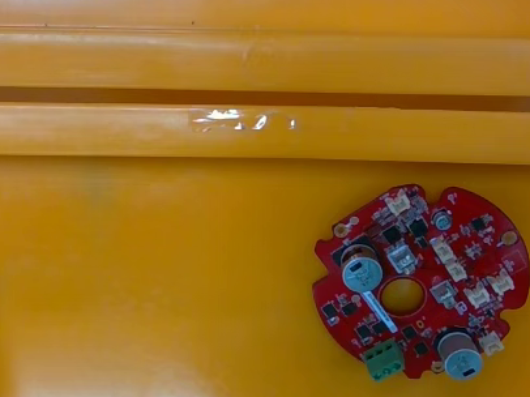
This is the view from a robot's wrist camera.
(1) To hold on to the yellow bin at (146, 128) for as long as possible while panning, which way should the camera go, right or left?
A. right B. left
Solution: B
(2) If a marble started at the circuit board at (466, 263) and rolled straight toward the right edge of the photo, would it cross the photo's centre line?
A. yes B. no
Solution: B
(3) Swinging the camera to the right, is the yellow bin at (146, 128) lost from view earlier or later than the middle of the current shot?
A. earlier B. later
Solution: A
